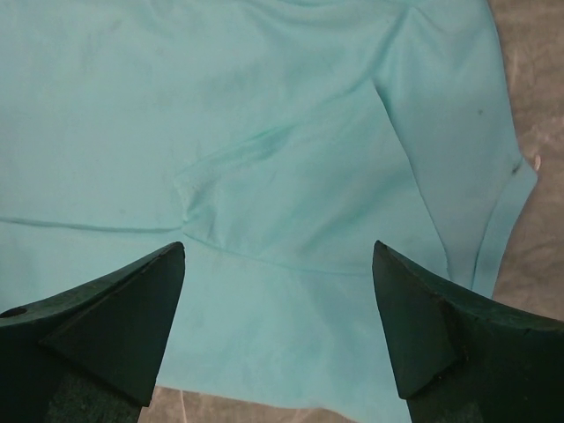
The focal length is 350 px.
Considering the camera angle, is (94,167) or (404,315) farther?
(94,167)

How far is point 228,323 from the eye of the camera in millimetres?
266

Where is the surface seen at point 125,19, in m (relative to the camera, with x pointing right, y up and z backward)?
(-0.131, 0.153, -0.275)

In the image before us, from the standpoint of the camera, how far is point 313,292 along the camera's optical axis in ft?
0.828

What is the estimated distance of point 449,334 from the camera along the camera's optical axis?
7.6cm

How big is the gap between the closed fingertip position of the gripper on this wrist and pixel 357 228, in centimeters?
11.0

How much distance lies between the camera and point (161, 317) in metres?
0.123

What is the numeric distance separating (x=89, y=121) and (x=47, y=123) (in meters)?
0.042

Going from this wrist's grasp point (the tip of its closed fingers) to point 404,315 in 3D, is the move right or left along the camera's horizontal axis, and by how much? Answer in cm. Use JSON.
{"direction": "right", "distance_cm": 4.1}

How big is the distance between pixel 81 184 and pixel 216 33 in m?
0.166

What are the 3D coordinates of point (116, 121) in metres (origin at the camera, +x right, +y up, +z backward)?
(-0.140, 0.072, -0.280)

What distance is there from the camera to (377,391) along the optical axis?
0.246 metres

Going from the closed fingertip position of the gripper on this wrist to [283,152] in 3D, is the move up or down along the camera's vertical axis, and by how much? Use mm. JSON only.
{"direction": "up", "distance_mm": 61}

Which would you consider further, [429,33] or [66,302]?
[429,33]

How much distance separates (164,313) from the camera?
125 mm

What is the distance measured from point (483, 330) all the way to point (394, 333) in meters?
0.057

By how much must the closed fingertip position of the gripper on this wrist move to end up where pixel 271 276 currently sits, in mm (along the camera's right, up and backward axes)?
(-8, -31, -109)

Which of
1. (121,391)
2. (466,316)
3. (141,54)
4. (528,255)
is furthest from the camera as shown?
(141,54)

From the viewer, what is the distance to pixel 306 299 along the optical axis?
254mm

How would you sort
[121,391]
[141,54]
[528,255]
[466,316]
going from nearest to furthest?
[466,316]
[121,391]
[528,255]
[141,54]

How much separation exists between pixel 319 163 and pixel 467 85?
0.110 metres

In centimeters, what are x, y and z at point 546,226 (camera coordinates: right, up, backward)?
(16.6, -1.1, -22.1)

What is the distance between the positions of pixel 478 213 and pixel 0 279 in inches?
15.69

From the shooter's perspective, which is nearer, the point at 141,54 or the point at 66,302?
the point at 66,302

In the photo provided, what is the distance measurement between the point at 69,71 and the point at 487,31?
320 mm

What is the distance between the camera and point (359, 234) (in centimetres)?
24.5

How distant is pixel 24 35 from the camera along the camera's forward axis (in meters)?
0.295
